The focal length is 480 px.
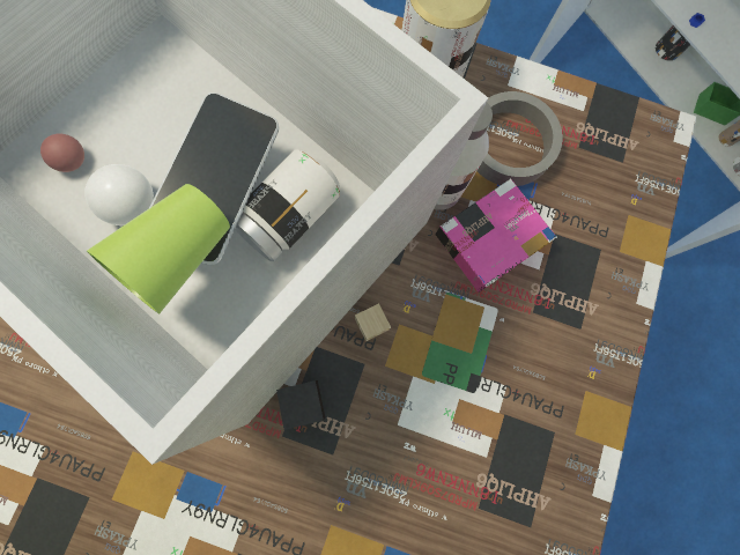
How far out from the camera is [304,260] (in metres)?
0.472

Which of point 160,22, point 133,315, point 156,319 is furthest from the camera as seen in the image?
point 160,22

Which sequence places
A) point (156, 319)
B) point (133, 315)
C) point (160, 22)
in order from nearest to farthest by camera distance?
point (133, 315) < point (156, 319) < point (160, 22)

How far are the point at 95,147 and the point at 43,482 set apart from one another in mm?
320

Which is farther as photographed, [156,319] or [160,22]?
[160,22]

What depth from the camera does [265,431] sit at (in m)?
0.439

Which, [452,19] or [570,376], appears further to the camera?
[570,376]

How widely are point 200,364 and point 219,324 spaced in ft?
0.133

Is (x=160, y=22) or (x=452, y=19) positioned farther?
(x=160, y=22)

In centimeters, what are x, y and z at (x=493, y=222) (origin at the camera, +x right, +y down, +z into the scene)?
(11.9, -5.3, 46.2)

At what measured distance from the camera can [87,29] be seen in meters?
0.466

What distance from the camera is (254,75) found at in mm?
470

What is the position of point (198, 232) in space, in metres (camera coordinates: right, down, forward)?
(-0.129, -0.033, 0.360)

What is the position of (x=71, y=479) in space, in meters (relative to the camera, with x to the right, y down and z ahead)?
(-0.264, 0.178, 0.424)

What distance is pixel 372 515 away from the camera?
0.428 m

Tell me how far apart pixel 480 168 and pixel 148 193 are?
0.325 m

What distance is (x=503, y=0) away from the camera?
63.03 inches

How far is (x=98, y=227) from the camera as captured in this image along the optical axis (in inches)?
18.50

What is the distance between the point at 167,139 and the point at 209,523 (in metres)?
0.371

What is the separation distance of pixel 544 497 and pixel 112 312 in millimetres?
400

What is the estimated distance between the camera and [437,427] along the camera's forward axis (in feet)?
1.466

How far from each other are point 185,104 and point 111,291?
214mm

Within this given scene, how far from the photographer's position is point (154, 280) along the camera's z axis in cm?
34.0
